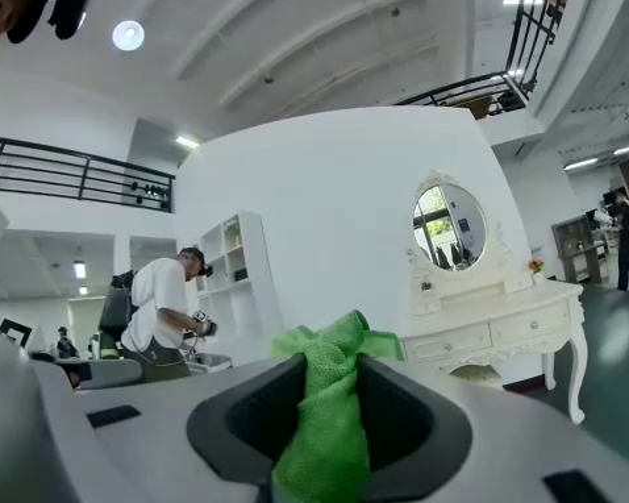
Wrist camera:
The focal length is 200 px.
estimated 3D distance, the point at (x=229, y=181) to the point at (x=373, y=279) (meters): 1.98
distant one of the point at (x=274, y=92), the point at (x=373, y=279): point at (x=274, y=92)
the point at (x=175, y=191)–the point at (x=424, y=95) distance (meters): 4.67
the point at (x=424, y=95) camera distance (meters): 2.65
